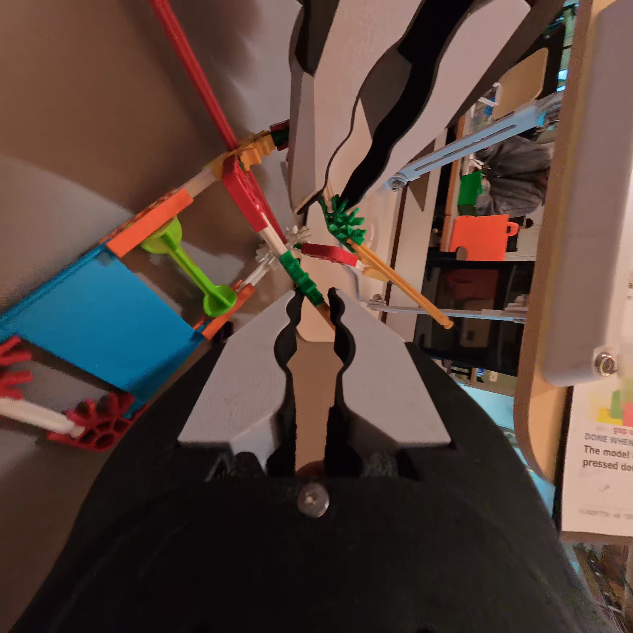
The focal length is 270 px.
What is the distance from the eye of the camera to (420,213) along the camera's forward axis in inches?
17.73

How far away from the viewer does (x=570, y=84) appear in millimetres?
158

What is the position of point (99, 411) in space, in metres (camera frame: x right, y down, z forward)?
(-0.091, 0.040, 0.112)

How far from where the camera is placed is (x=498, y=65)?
10.4 cm

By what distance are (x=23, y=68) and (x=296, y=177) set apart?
9.5 cm

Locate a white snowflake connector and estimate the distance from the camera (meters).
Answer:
(298, 234), 0.160 meters

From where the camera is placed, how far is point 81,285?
3.78 inches

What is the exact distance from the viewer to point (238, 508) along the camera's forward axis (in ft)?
0.16

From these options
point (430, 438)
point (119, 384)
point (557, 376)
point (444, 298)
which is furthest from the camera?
point (444, 298)

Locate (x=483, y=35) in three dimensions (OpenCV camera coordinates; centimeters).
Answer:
(5.9, -9.9, 9.3)

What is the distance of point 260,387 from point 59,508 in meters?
0.11

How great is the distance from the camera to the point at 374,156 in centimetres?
13.1

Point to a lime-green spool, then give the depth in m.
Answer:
[192,263], 0.120 m

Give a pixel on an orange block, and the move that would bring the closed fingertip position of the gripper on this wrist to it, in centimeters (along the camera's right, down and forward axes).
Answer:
(479, 236), offset (92.0, -43.6, 134.4)

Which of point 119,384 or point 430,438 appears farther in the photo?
point 119,384

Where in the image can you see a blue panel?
(96, 315)

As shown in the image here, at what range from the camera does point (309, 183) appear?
125 mm

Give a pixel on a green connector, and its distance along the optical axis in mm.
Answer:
(342, 222), 153 mm

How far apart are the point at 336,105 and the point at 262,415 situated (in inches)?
4.32

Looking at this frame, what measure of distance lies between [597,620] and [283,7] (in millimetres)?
276

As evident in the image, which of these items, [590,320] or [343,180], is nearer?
[590,320]

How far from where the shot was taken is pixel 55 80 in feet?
0.30
